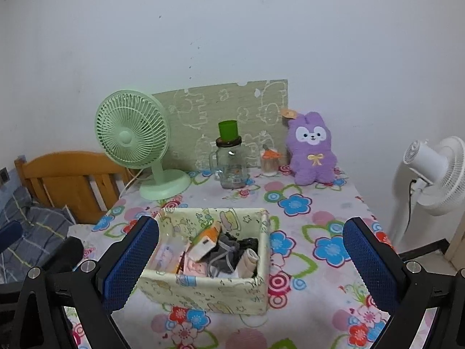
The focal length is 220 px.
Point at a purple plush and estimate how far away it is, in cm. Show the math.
Position in the image: (313, 162)
Opposite edges: (290, 152), (331, 145)
Size in pixels = √((331 − 290)² + (152 − 145)²) = 42 px
Real size ≈ 12.1 cm
Depth = focal length × real size ÷ size in pixels = 220 × 12.1 ÷ 42 = 63.4 cm
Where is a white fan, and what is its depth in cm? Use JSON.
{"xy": [439, 165], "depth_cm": 53.6}
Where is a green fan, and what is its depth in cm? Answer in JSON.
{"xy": [132, 130], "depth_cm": 48.4}
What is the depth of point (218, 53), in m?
0.629
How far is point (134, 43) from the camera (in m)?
0.607
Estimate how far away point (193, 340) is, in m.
0.229
